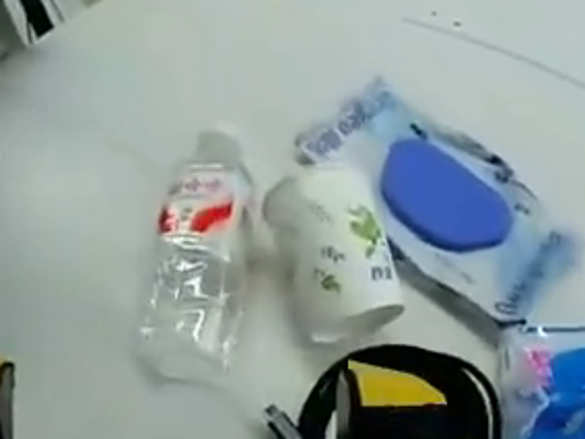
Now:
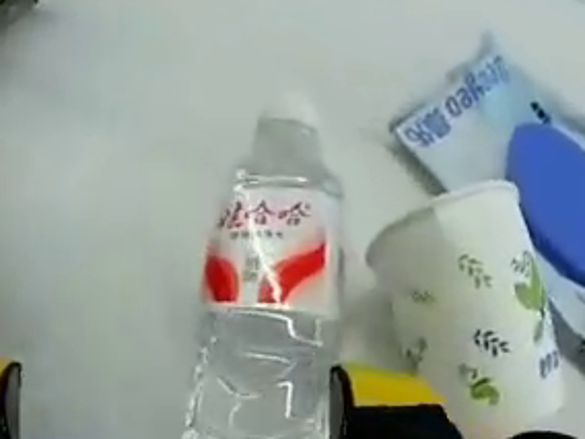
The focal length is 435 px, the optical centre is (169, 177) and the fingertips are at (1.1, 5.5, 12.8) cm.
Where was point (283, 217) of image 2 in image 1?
[207, 186]
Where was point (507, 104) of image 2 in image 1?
[390, 125]
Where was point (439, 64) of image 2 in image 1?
[337, 97]
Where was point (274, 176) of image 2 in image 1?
[204, 164]
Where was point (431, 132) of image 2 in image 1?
[327, 146]
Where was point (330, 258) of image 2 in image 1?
[236, 212]
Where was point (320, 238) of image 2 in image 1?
[229, 199]
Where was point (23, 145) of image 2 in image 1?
[24, 152]
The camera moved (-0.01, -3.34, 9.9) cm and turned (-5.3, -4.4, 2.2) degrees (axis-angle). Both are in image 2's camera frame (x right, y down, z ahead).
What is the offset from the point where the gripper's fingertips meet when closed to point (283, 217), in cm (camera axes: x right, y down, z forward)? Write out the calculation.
Same point in image 1: (207, 186)
Lens distortion: small
With the camera's turn undone = (207, 186) rotated by (5.3, 4.4, -2.2) degrees = (241, 143)
Parallax in y = 143 - 217 = -74 px
Pixels from centre = 143 - 177 = -34 px
Depth = (focal length * move down - pixels from centre * move ahead) / parallax = (435 * (-3.34) - (-34) * 9.9) / (-74) = (-1452.9 - (-336.6)) / (-74) = -1116.3 / (-74) = 15.1 cm
Right of the camera = (x - centre x) * depth / focal length = (283 - 169) * 15.1 / 435 = 4.0 cm
Down from the camera = (y - centre y) * depth / focal length = (217 - 177) * 15.1 / 435 = 1.4 cm
Offset = (right, down, depth) - fingertips = (4.0, 1.4, 15.1) - (1.1, 5.5, 12.8) = (2.9, -4.1, 2.3) cm
Between the fingers? no
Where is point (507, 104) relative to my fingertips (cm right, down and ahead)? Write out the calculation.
Same point in image 1: (390, 125)
Lens distortion: too large to triangulate
Depth by eye ≈ 19.2 cm
Right of the camera ≈ 19.5 cm
Down from the camera ≈ -4.2 cm
Offset = (right, down, depth) - fingertips = (19.5, -4.2, 19.2) - (1.1, 5.5, 12.8) = (18.4, -9.7, 6.4) cm
Between the fingers? no
